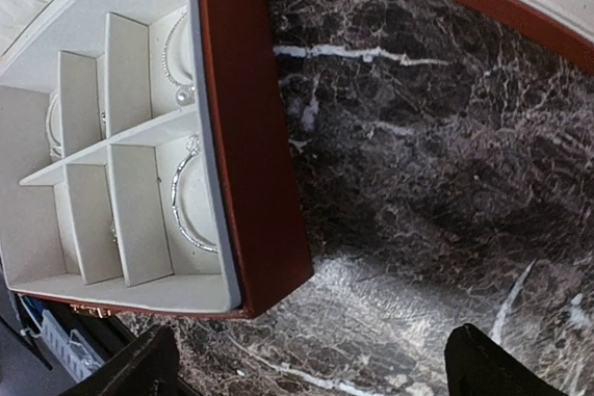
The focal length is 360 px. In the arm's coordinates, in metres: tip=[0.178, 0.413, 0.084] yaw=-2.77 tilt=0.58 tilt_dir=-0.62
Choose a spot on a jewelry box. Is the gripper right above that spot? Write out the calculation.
Jewelry box: at (146, 188)
Going straight down, the gripper lands at: (363, 283)
Error right in the picture ≈ -0.120 m
Error up in the picture ≈ 0.044 m
Picture right, in the arm's axes = (cos(yaw), sin(yaw)) = (cos(-2.77), sin(-2.77)) = (-0.932, -0.363)
Picture up, in the arm's axes = (-sin(yaw), cos(yaw)) = (0.363, -0.932)
Move = error right · picture right + error up · picture up = -0.120 · (-0.932, -0.363) + 0.044 · (0.363, -0.932) = (0.128, 0.003) m
New position = tip + move = (0.178, 0.413) + (0.128, 0.003) = (0.306, 0.416) m
Length of the move = √(0.128² + 0.003²) = 0.128 m
Lined up (within 0.02 m)? 0.128 ≥ 0.02, so no
